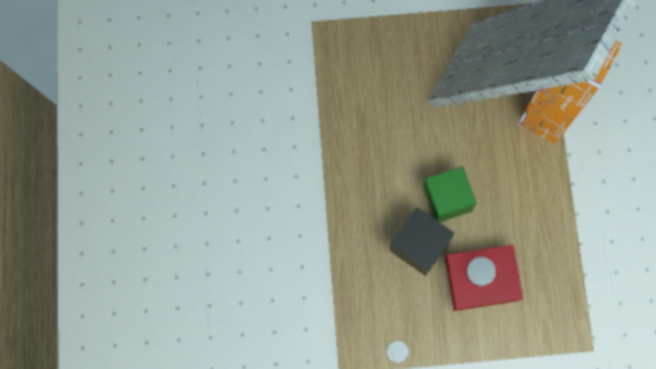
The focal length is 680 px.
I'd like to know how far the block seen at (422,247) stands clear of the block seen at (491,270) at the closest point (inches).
0.2
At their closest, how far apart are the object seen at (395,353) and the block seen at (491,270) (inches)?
2.2
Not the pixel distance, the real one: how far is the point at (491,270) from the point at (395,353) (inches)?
4.7
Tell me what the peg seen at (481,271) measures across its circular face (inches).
1.0
